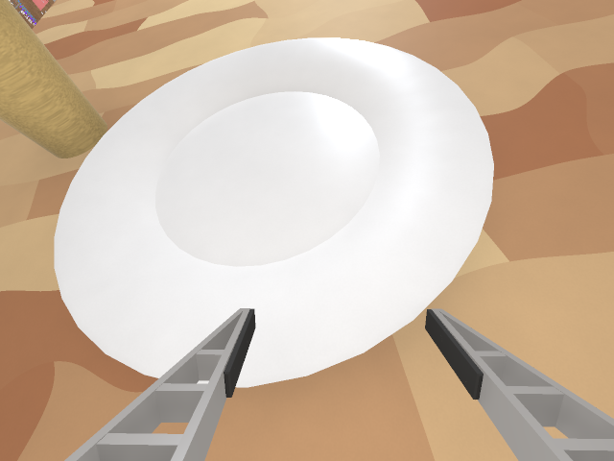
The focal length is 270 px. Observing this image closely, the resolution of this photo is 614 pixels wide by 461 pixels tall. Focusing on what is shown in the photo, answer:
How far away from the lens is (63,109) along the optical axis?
7.87 inches

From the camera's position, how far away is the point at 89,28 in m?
0.377

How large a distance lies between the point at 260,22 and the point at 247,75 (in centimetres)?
12.1

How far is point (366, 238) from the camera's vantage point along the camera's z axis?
0.433ft

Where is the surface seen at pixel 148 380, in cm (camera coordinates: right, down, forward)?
(-7.2, 6.8, 12.4)

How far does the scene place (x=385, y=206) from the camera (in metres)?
0.141

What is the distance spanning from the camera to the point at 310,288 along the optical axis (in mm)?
122

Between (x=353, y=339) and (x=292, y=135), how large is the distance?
5.40 inches

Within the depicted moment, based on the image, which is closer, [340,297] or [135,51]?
[340,297]

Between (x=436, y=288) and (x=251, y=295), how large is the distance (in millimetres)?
79

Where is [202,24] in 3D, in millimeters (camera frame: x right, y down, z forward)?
(-122, -240, 318)

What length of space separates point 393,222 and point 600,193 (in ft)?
0.333

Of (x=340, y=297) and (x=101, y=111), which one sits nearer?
(x=340, y=297)

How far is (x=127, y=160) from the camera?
0.192 meters

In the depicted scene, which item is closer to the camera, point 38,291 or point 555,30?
point 38,291

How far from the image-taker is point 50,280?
6.40 inches

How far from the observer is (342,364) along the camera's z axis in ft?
0.373
